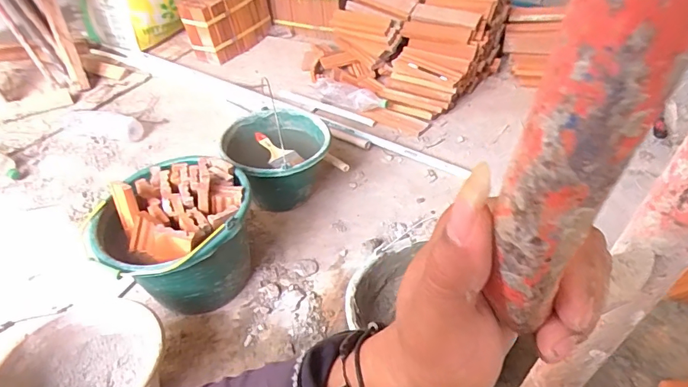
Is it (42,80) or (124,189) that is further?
(42,80)

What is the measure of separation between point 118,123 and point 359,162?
0.75 m

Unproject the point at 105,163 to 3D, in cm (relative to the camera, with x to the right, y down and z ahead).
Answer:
(-71.3, -8.9, 135.3)

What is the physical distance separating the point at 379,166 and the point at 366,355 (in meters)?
1.06

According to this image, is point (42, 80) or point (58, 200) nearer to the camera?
point (58, 200)

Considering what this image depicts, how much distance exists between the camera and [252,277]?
1001 millimetres

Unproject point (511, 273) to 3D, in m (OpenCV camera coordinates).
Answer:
(0.052, 0.025, 0.141)

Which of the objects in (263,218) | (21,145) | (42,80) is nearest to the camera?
(263,218)

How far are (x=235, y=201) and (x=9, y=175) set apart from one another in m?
0.88

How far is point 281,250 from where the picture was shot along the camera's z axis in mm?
1061

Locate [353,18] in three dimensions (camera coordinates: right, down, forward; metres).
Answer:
(0.031, -0.558, 1.448)

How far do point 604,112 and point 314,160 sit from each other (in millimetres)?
932

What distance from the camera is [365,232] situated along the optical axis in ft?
3.52

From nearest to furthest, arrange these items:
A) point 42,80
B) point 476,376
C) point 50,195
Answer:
point 476,376, point 50,195, point 42,80

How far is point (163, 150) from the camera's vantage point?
1440 millimetres

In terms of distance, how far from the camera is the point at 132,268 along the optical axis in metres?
0.77

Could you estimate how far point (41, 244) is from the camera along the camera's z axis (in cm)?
112.9

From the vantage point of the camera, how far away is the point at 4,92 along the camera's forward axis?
1696 mm

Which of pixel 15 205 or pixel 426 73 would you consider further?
pixel 426 73

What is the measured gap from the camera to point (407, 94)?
1.43 m

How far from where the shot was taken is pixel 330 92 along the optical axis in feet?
4.73

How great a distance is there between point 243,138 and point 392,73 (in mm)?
583

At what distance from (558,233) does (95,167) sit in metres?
1.44
